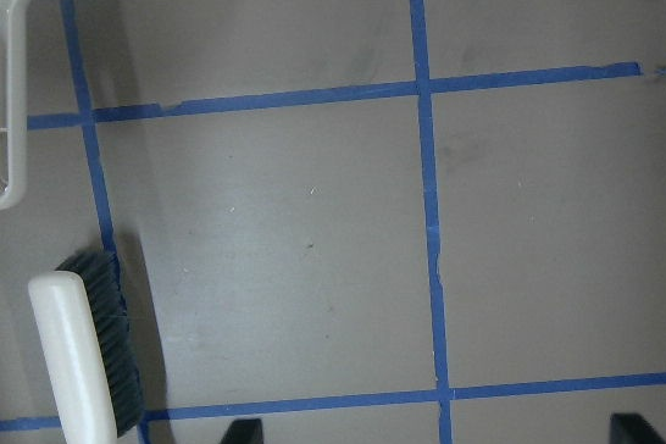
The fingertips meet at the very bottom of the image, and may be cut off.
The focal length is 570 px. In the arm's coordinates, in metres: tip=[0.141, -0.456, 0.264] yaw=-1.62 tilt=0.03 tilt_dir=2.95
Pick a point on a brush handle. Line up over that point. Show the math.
Brush handle: pixel (57, 297)
Where the gripper would land: (412, 253)
Error right in the image ~ -0.238 m
Error up in the image ~ -0.014 m
Image right, in the arm's axes = (cos(yaw), sin(yaw)) = (cos(-1.62), sin(-1.62)) = (-0.049, -0.999)
Image up, in the arm's axes = (-sin(yaw), cos(yaw)) = (0.999, -0.049)
Move = error right * image right + error up * image up = -0.238 * (-0.049, -0.999) + (-0.014) * (0.999, -0.049) = (-0.002, 0.238) m
Target = tip + move = (0.141, -0.456) + (-0.002, 0.238) = (0.139, -0.218) m
Length of the move = sqrt((-0.002)**2 + 0.238**2) = 0.238 m
Lined up before moving (within 0.02 m)? 0.238 >= 0.02, so no
